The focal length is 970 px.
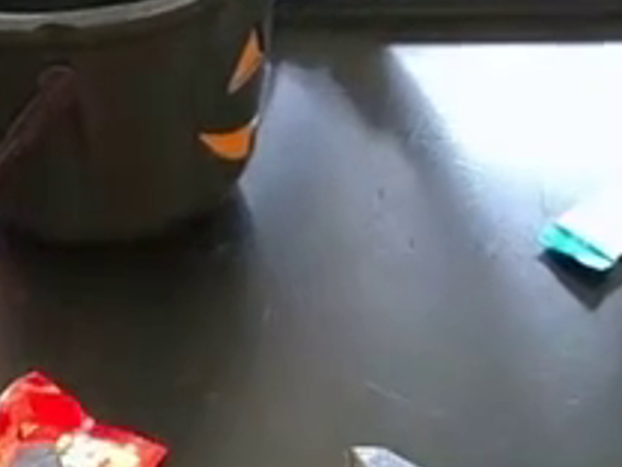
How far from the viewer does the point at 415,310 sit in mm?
435

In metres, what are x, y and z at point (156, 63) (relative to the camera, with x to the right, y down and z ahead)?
(-0.060, -0.065, 0.373)

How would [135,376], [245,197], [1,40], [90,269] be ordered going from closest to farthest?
[1,40] < [135,376] < [90,269] < [245,197]

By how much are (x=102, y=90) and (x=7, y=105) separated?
0.133 feet

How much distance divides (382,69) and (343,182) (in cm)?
10.5

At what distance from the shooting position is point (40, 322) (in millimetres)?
421

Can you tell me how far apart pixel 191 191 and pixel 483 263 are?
13.5cm

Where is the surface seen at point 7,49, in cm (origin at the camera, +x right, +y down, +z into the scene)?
(-11.4, -7.1, 35.7)

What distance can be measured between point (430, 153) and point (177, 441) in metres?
0.220

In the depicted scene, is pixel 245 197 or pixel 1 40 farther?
pixel 245 197

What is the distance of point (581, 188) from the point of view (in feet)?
1.650

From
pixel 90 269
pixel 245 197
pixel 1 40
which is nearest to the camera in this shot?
pixel 1 40

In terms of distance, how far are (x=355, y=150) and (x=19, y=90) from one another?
0.667 ft

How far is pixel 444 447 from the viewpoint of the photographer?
1.251 feet

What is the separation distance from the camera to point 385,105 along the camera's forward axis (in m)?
0.554

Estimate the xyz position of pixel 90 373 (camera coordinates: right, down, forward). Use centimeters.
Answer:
(-9.3, 5.9, 39.9)

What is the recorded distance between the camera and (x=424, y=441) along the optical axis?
0.382 metres

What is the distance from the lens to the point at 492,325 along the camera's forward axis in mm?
431

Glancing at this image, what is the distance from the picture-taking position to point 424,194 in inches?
19.53

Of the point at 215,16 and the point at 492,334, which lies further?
the point at 492,334

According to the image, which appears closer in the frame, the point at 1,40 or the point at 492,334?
the point at 1,40

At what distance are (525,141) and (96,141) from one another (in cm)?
23.8

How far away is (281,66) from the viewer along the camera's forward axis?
22.92 inches
